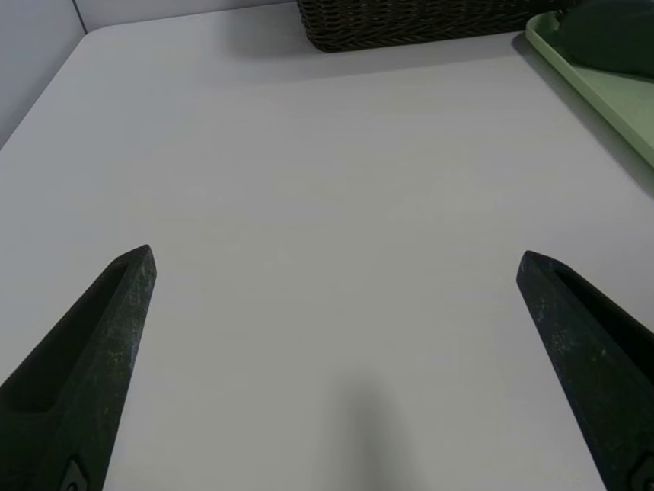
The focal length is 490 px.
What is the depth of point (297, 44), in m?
0.459
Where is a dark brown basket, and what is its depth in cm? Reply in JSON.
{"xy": [346, 24], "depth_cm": 41.3}
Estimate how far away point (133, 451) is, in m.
0.188
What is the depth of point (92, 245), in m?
0.282
